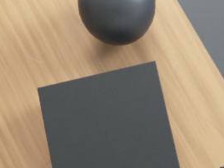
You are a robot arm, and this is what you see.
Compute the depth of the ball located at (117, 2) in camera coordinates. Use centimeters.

It's about 21.6cm away.

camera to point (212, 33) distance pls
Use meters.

Around 0.266m.

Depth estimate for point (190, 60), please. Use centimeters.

I'd estimate 26.1cm.

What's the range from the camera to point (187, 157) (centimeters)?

24.0cm or so.

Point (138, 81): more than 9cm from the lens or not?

Yes

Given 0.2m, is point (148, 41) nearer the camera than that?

No

